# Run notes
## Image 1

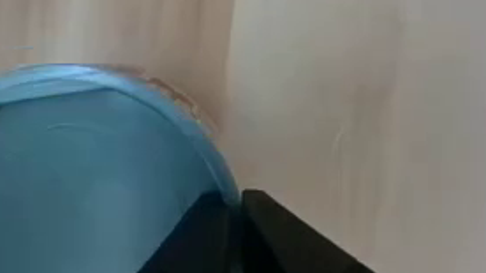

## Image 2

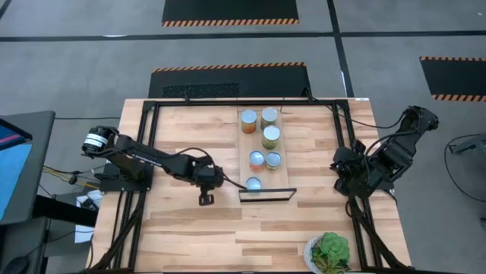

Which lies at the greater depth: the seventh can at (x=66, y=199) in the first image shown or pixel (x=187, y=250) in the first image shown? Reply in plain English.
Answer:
Looks like the seventh can at (x=66, y=199) in the first image shown.
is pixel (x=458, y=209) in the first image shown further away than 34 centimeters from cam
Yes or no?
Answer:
no
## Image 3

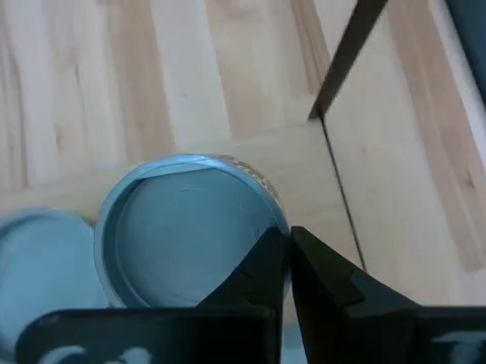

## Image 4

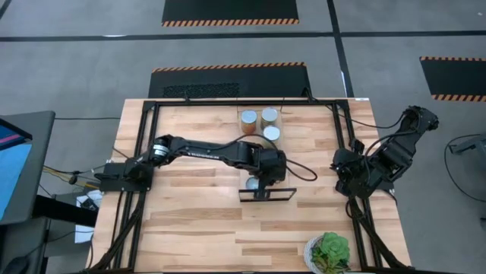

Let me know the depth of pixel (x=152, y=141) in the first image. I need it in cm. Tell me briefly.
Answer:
11.0 centimeters or so.
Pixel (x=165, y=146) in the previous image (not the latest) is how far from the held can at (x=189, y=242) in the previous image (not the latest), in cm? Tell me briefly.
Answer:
They're about 14.4 centimeters apart.
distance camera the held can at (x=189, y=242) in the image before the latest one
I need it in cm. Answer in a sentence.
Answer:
The held can at (x=189, y=242) in the image before the latest one sits about 11.6 centimeters away.
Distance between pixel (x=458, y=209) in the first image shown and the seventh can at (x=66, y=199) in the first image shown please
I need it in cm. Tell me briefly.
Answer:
About 10.4 centimeters.
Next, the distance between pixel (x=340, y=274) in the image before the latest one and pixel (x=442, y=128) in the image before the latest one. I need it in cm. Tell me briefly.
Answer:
22.0 centimeters
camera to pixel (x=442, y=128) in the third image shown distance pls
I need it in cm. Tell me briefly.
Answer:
Roughly 23.9 centimeters.
